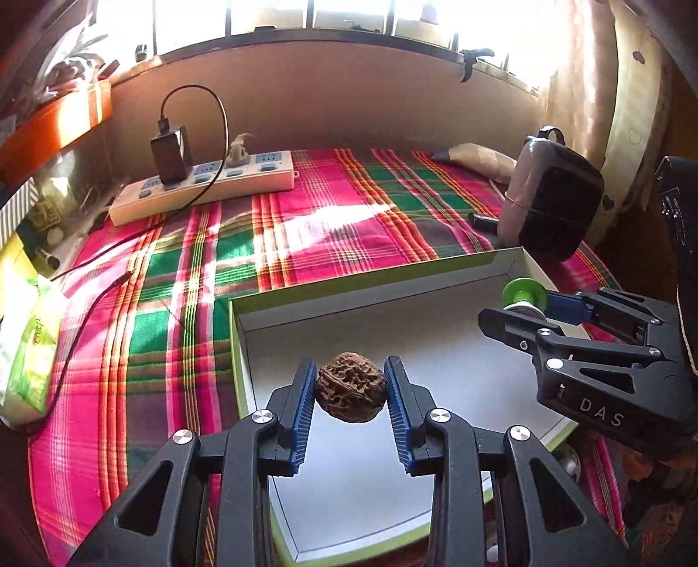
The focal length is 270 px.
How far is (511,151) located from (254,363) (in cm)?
70.3

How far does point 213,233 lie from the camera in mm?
237

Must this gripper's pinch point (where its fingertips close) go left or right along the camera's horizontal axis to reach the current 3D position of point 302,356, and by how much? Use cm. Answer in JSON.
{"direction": "left", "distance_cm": 2.8}

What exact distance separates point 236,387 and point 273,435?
1.97 inches

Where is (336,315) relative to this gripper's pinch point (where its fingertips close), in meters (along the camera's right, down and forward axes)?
(-0.009, -0.022, 0.054)

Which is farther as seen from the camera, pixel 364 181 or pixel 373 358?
pixel 364 181

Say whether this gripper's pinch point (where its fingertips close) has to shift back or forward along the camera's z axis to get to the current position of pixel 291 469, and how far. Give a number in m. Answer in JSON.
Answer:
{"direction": "back", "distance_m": 0.067}

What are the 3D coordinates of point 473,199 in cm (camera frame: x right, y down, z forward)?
(17.4, -13.5, 33.0)

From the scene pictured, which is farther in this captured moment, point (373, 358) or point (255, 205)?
point (255, 205)

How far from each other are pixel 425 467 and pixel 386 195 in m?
0.297

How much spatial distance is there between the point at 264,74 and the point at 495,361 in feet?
1.661

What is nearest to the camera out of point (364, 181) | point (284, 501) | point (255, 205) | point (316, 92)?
point (284, 501)

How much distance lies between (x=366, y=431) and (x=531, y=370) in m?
0.134

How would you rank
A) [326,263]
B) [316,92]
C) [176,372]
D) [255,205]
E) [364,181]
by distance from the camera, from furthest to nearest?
[316,92], [364,181], [255,205], [326,263], [176,372]

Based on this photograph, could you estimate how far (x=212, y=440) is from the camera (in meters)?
0.067

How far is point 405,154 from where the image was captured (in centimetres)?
41.0

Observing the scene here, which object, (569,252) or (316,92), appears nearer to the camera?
(569,252)

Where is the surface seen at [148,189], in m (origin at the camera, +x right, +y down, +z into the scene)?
(-0.256, -0.137, 0.253)

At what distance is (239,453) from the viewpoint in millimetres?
59

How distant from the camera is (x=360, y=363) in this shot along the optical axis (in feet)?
0.363

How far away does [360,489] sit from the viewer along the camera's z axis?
116 mm

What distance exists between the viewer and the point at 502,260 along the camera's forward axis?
0.680 ft

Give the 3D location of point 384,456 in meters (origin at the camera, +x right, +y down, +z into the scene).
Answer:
(0.019, 0.088, 0.128)

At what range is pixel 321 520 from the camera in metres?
0.102

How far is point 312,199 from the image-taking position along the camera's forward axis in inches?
11.16

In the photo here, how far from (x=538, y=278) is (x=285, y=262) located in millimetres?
218

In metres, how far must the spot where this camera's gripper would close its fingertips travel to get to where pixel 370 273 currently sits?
0.062
